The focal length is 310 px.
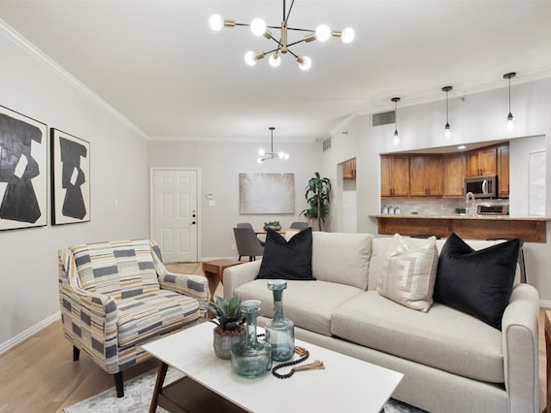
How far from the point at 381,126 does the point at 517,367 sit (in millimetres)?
3807

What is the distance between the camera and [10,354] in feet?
7.82

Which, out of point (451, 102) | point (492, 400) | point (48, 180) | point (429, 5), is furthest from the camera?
point (451, 102)

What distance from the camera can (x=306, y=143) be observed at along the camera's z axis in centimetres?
680

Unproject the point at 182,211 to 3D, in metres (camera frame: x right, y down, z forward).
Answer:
(-1.94, 0.11, 6.41)

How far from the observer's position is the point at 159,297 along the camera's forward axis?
7.70 ft

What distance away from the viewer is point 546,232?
350 cm

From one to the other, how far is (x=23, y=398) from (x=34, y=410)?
0.18 meters

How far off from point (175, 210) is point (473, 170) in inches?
223

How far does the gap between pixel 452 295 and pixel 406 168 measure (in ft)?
14.7

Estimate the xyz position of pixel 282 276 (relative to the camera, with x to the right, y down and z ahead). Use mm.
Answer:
(64, 625, 2735)

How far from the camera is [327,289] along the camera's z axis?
2436 millimetres

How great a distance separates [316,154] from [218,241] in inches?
112

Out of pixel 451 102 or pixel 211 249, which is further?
pixel 211 249

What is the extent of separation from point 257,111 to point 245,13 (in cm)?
241

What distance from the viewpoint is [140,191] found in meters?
5.90

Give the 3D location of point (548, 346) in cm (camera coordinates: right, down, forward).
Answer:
(135, 69, 153)

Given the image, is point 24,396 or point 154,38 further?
point 154,38

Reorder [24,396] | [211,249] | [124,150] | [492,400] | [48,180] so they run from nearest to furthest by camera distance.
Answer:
[492,400]
[24,396]
[48,180]
[124,150]
[211,249]

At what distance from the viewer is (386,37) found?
2682 millimetres

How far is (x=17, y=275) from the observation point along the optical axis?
2.61m

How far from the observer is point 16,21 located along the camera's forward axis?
2.40 meters
